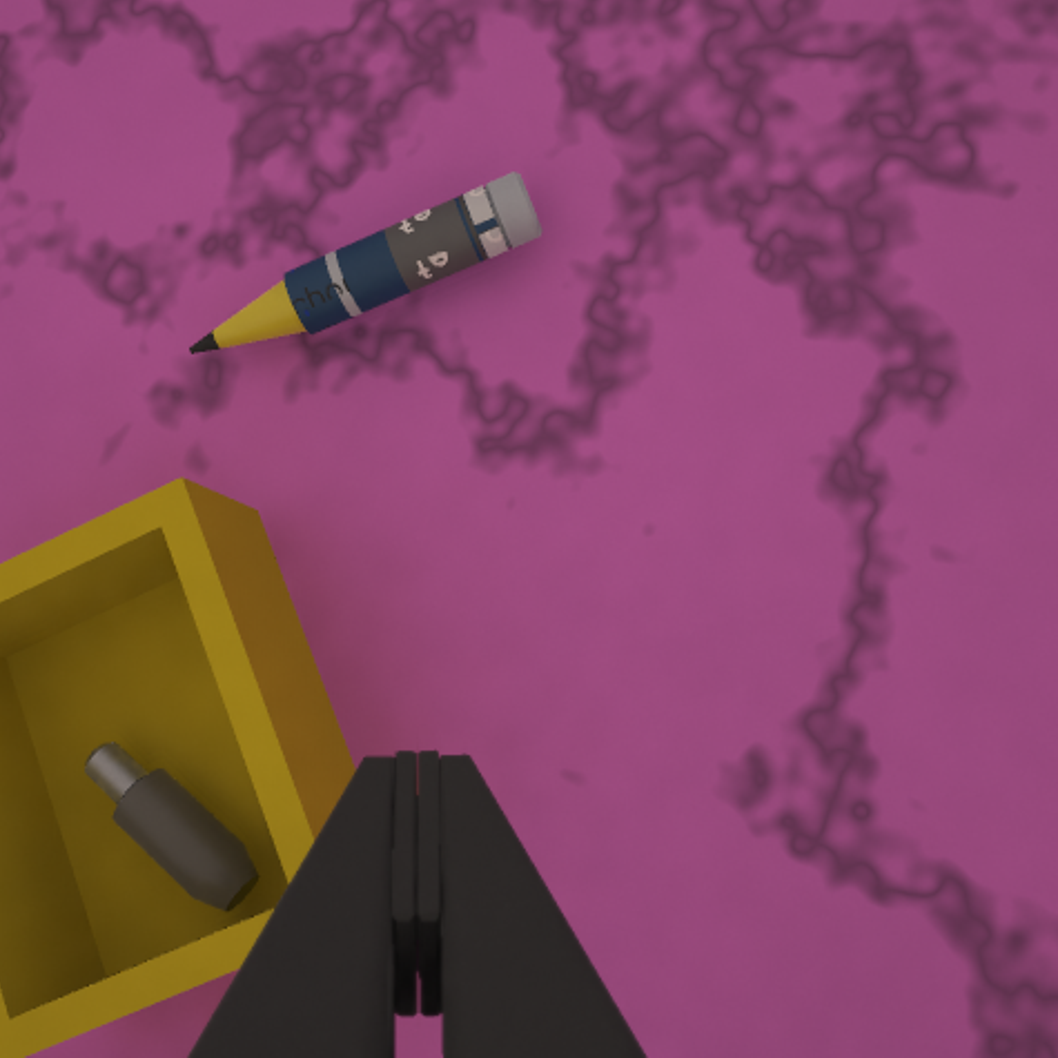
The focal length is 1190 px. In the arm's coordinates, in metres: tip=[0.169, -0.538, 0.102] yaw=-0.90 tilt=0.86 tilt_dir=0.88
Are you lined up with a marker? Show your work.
Marker: at (386, 266)
Where the gripper would land if it went straight down: (572, 756)
Gap right in the image ≈ -0.037 m
Gap up in the image ≈ 0.109 m
Image right, in the arm's axes = (cos(yaw), sin(yaw)) = (cos(-0.90), sin(-0.90)) = (0.622, -0.783)
Image up, in the arm's axes = (-sin(yaw), cos(yaw)) = (0.783, 0.622)
Move = gap right * image right + gap up * image up = -0.037 * (0.622, -0.783) + 0.109 * (0.783, 0.622) = (0.062, 0.097) m
Goal = tip + move = (0.169, -0.538) + (0.062, 0.097) = (0.231, -0.441) m
Distance to move = sqrt(0.062^2 + 0.097^2) = 0.115 m
Lined up (within 0.02 m)? 0.115 >= 0.02, so no
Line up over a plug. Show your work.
Plug: at (174, 829)
Where the gripper would land if it went straight down: (572, 756)
Gap right in the image ≈ -0.084 m
Gap up in the image ≈ -0.014 m
Image right, in the arm's axes = (cos(yaw), sin(yaw)) = (cos(-0.90), sin(-0.90)) = (0.622, -0.783)
Image up, in the arm's axes = (-sin(yaw), cos(yaw)) = (0.783, 0.622)
Move = gap right * image right + gap up * image up = -0.084 * (0.622, -0.783) + (-0.014) * (0.783, 0.622) = (-0.063, 0.057) m
Goal = tip + move = (0.169, -0.538) + (-0.063, 0.057) = (0.106, -0.481) m
Distance to move = sqrt((-0.063)^2 + 0.057^2) = 0.085 m
Already lined up (within 0.02 m)? 0.085 >= 0.02, so no
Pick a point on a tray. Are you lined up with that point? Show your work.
Tray: at (81, 682)
Where the gripper would land if it went straight down: (572, 756)
Gap right in the image ≈ -0.115 m
Gap up in the image ≈ 0.017 m
Image right, in the arm's axes = (cos(yaw), sin(yaw)) = (cos(-0.90), sin(-0.90)) = (0.622, -0.783)
Image up, in the arm's axes = (-sin(yaw), cos(yaw)) = (0.783, 0.622)
Move = gap right * image right + gap up * image up = -0.115 * (0.622, -0.783) + 0.017 * (0.783, 0.622) = (-0.058, 0.101) m
Goal = tip + move = (0.169, -0.538) + (-0.058, 0.101) = (0.111, -0.437) m
Distance to move = sqrt((-0.058)^2 + 0.101^2) = 0.116 m
Lined up (within 0.02 m)? 0.116 >= 0.02, so no
